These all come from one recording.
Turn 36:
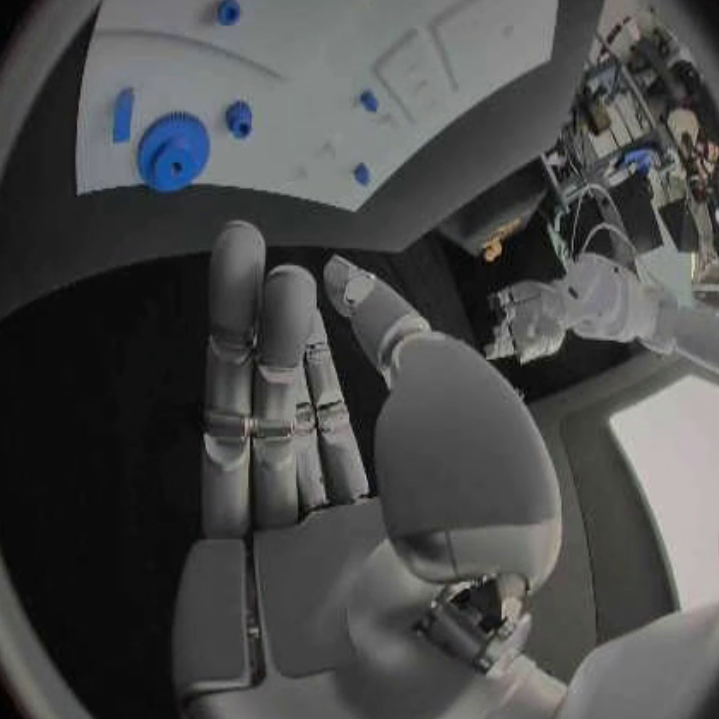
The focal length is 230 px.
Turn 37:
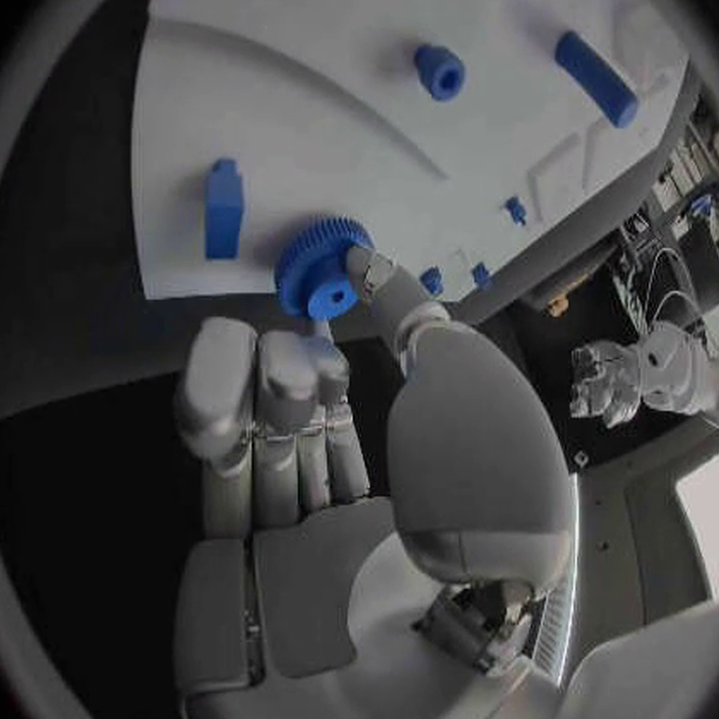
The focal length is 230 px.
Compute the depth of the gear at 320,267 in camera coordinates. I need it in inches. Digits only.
4.8

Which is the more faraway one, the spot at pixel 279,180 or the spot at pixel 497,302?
spot at pixel 497,302

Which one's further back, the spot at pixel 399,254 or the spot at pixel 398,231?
spot at pixel 399,254

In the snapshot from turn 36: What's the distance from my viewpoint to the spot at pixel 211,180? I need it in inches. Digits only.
6.9

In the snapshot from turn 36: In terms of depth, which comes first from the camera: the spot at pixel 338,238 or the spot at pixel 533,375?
spot at pixel 338,238

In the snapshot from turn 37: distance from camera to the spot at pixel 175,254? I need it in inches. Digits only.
3.5

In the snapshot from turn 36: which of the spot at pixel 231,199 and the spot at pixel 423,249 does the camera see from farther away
spot at pixel 423,249

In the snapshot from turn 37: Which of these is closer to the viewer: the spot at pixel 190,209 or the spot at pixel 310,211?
spot at pixel 190,209

